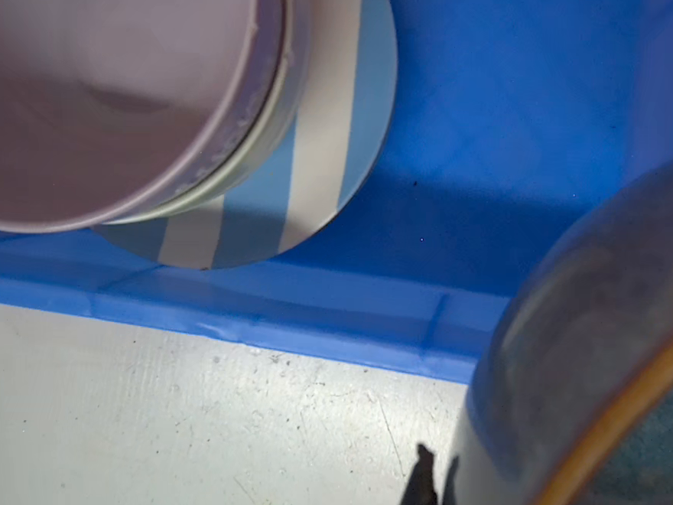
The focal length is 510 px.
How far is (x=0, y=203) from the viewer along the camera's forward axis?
20.5cm

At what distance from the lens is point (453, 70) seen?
0.934ft

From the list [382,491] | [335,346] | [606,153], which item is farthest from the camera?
[382,491]

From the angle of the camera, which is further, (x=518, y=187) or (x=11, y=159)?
(x=518, y=187)

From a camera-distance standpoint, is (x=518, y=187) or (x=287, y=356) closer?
(x=518, y=187)

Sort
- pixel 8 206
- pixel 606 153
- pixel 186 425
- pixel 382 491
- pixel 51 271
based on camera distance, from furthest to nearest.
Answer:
pixel 186 425 > pixel 382 491 > pixel 51 271 > pixel 606 153 > pixel 8 206

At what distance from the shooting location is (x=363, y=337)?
0.228m

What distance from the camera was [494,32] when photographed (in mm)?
274

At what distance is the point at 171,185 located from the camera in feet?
0.629

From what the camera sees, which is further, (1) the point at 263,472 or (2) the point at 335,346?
(1) the point at 263,472

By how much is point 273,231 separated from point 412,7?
0.469ft

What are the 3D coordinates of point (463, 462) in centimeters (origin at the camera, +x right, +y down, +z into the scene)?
(2.0, 3.0, 8.0)

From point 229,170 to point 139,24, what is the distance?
0.077 m

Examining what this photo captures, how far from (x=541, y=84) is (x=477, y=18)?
0.169 ft

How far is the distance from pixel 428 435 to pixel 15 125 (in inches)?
9.99

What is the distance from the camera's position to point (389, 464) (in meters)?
0.337

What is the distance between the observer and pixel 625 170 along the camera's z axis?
26.0 cm

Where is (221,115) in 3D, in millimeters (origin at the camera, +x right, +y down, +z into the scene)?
(-36, -43, 179)

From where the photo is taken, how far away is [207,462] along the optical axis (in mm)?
375

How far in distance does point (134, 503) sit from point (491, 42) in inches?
14.09

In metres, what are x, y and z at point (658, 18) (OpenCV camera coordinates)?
(0.162, -0.111, 0.222)

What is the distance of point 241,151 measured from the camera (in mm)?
211

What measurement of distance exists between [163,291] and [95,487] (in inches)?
7.87
